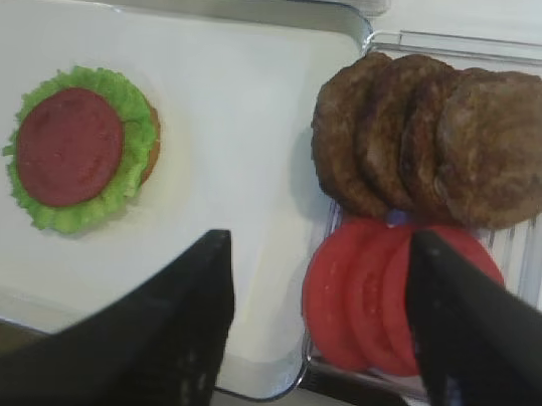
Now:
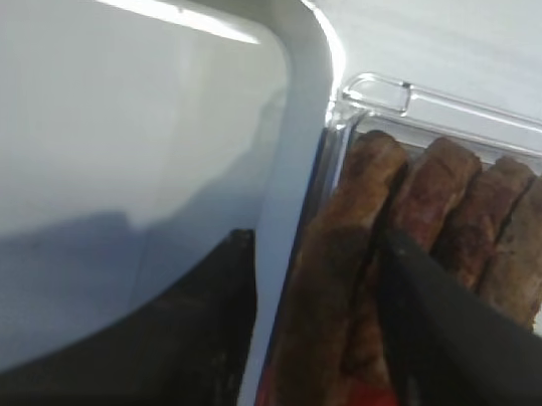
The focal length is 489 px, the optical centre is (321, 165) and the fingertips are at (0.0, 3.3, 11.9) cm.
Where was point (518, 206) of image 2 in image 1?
[464, 80]
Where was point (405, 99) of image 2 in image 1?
[400, 39]
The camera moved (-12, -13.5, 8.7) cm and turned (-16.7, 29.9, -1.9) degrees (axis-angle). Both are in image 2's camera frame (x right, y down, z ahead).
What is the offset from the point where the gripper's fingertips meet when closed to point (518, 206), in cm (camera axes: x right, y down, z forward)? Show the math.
Same point in image 1: (464, 80)
Lens distortion: small
Without the rotation = (464, 80) rotated by (16.7, -29.9, 1.9) degrees = (208, -79)
Disparity in x = 208 − 518 = -310 px
Pixels from centre = 208 − 321 = -113 px
Depth = (focal length × move right − pixels from centre × move ahead) / disparity = (489 × (-12) − (-113) × 8.7) / (-310) = (-5868 − (-983.1)) / (-310) = -4884.9 / (-310) = 15.8 cm
Right of the camera = (x − centre x) × depth / focal length = (518 − 321) × 15.8 / 489 = 6.4 cm
Down from the camera = (y − centre y) × depth / focal length = (206 − 165) × 15.8 / 489 = 1.3 cm
Offset = (right, down, depth) − fingertips = (6.4, 1.3, 15.8) − (0.0, 3.3, 11.9) = (6.4, -2.0, 3.9) cm
Between the fingers? no
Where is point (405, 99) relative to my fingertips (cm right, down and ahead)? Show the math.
Same point in image 1: (400, 39)
Lens distortion: small
Without the rotation = (400, 39) rotated by (16.7, -29.9, 1.9) degrees = (135, -148)
Disparity in x = 135 − 405 = -270 px
Pixels from centre = 135 − 321 = -186 px
Depth = (focal length × move right − pixels from centre × move ahead) / disparity = (489 × (-12) − (-186) × 8.7) / (-270) = (-5868 − (-1618.2)) / (-270) = -4249.8 / (-270) = 15.7 cm
Right of the camera = (x − centre x) × depth / focal length = (405 − 321) × 15.7 / 489 = 2.7 cm
Down from the camera = (y − centre y) × depth / focal length = (99 − 165) × 15.7 / 489 = -2.1 cm
Offset = (right, down, depth) − fingertips = (2.7, -2.1, 15.7) − (0.0, 3.3, 11.9) = (2.7, -5.4, 3.8) cm
Between the fingers? no
